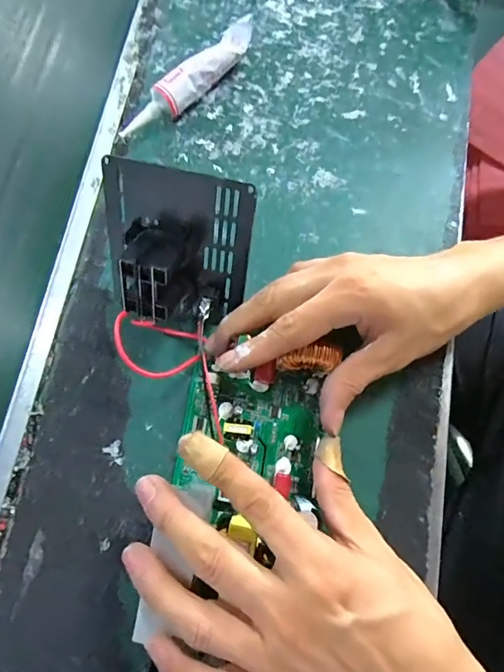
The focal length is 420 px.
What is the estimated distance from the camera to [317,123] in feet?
1.08

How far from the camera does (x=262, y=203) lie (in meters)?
0.32

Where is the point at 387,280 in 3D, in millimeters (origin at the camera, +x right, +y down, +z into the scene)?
(74, -30, 228)

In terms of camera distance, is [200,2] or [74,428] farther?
[200,2]

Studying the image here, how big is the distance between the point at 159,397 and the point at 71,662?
0.16m

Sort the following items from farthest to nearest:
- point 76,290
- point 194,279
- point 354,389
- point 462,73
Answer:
point 462,73 → point 76,290 → point 194,279 → point 354,389

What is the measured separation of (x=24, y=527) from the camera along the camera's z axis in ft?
0.85

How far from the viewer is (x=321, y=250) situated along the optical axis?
0.30 m

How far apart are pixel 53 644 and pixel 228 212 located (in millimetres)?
271

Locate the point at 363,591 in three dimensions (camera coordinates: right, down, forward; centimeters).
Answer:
(4.9, 11.1, 17.8)

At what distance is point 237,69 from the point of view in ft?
1.14

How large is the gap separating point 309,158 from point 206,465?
24.2 cm

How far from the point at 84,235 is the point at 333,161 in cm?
19.6

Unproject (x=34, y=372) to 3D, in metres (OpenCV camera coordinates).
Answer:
(-0.150, 0.026, 0.288)

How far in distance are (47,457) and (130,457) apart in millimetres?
54

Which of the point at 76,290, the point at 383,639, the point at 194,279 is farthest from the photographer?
the point at 76,290

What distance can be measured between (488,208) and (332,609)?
879 mm

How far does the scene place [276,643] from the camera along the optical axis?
17.6cm

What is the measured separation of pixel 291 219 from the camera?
30.9cm

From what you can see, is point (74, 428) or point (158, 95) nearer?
point (74, 428)

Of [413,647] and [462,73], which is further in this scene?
[462,73]

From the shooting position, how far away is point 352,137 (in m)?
0.33

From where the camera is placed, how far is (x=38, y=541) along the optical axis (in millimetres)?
256
